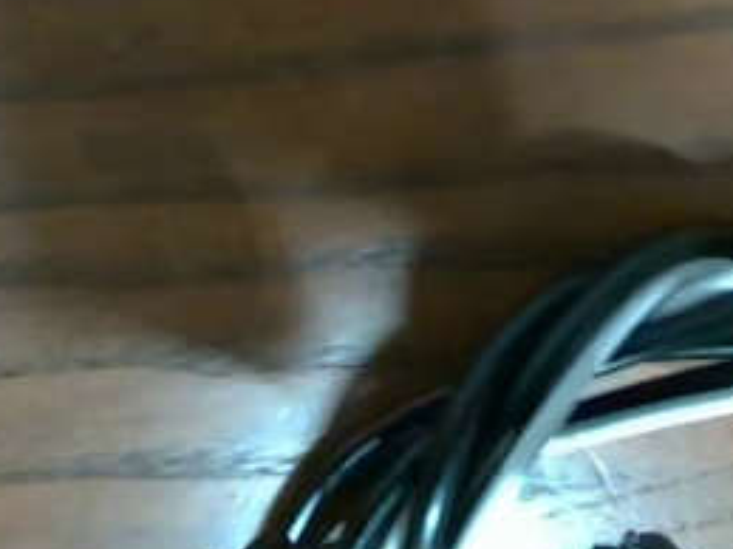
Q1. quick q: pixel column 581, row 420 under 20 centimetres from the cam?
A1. Yes.

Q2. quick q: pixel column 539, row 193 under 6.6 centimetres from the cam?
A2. No.

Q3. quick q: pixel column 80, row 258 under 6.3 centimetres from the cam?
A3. No.

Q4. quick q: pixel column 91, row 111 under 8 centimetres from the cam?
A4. No.

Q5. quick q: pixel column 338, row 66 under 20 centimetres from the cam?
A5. Yes.

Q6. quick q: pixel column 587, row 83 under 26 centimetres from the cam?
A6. Yes.

